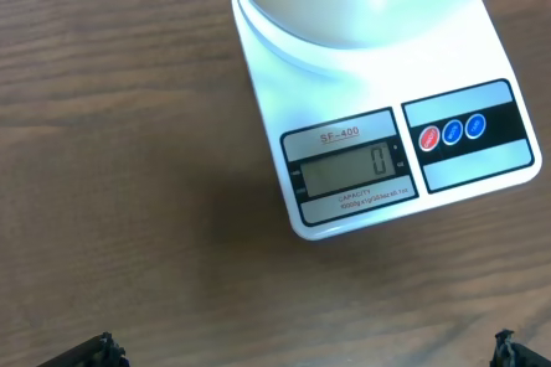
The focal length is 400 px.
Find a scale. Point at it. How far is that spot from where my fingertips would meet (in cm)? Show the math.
Where the fingertips would meet: at (306, 366), depth ≈ 9.5 cm
Scale: at (456, 50), depth ≈ 23.9 cm
Ahead = object depth − fingertip depth = 23.9 − 9.5 = 14.4 cm
Right of the fingertips ≈ 8.7 cm
Down from the fingertips ≈ -13.7 cm
Total distance = √(ahead² + right² + down²) = √(14.4² + 8.7² + (-13.7)²) = 21.7 cm
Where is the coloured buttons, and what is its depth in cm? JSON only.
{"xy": [452, 130], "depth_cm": 23.2}
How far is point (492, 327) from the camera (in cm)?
22.5
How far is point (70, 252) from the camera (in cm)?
23.1
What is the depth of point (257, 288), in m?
0.23
